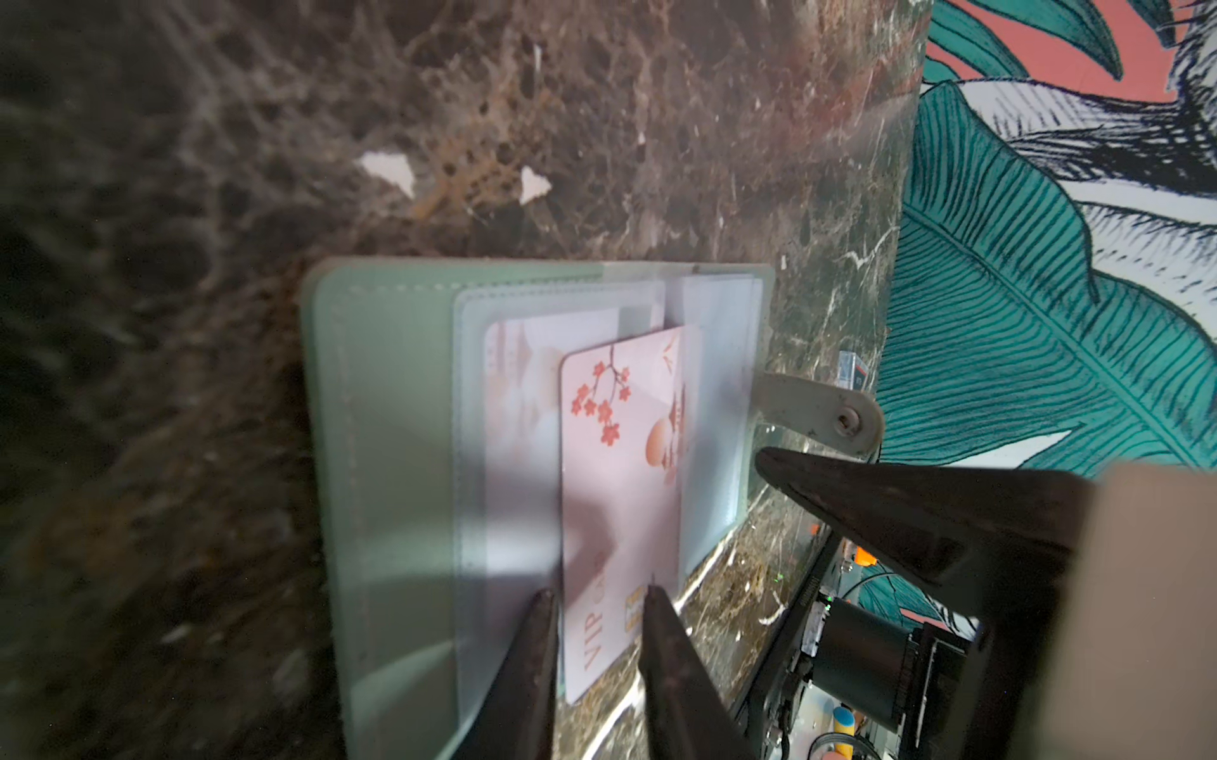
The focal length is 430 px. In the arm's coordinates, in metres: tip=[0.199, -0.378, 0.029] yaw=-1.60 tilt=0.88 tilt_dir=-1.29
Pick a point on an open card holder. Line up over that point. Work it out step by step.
Open card holder: at (382, 428)
Where the gripper would land: (563, 594)
Offset right in the image ≈ -0.035 m
Offset up in the image ≈ 0.048 m
Image right, in the arm's axes = (cos(yaw), sin(yaw)) = (cos(-1.60), sin(-1.60)) = (-0.029, -1.000)
Image up, in the arm's axes = (-sin(yaw), cos(yaw)) = (1.000, -0.029)
Move = offset right × image right + offset up × image up = -0.035 × (-0.029, -1.000) + 0.048 × (1.000, -0.029) = (0.049, 0.034) m
Target = tip + move = (0.199, -0.378) + (0.049, 0.034) = (0.248, -0.344) m
Distance to move = √(0.049² + 0.034²) = 0.060 m
Lined up before the move (within 0.02 m)? 0.060 ≥ 0.02, so no
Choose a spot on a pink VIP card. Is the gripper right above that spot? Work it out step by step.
Pink VIP card: at (618, 461)
Where the gripper would land: (563, 594)
Offset right in the image ≈ 0.019 m
Offset up in the image ≈ 0.025 m
Image right, in the arm's axes = (cos(yaw), sin(yaw)) = (cos(-1.60), sin(-1.60)) = (-0.029, -1.000)
Image up, in the arm's axes = (-sin(yaw), cos(yaw)) = (1.000, -0.029)
Move = offset right × image right + offset up × image up = 0.019 × (-0.029, -1.000) + 0.025 × (1.000, -0.029) = (0.024, -0.020) m
Target = tip + move = (0.199, -0.378) + (0.024, -0.020) = (0.223, -0.398) m
Distance to move = √(0.024² + (-0.020)²) = 0.031 m
Lined up (within 0.02 m)? 0.031 ≥ 0.02, so no
